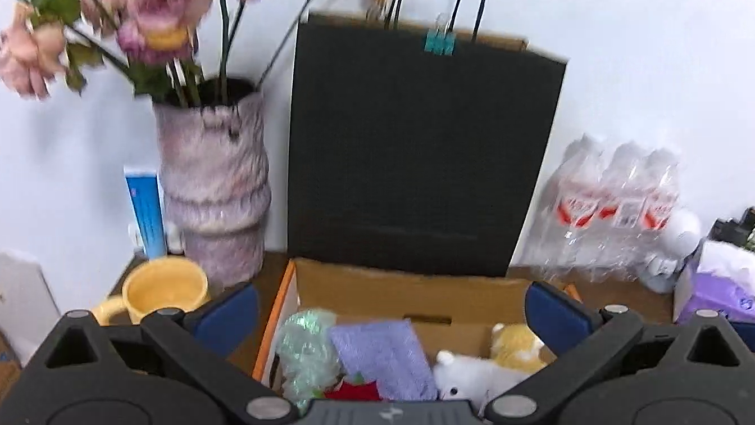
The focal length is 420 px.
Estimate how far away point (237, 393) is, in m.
0.062
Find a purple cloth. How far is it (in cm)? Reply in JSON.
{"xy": [385, 353], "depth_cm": 37.4}
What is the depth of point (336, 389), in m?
0.335
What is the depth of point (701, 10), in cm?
44.6
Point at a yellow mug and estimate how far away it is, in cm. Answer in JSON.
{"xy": [170, 280], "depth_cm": 41.3}
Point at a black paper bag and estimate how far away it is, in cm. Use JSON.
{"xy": [419, 135], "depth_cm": 40.2}
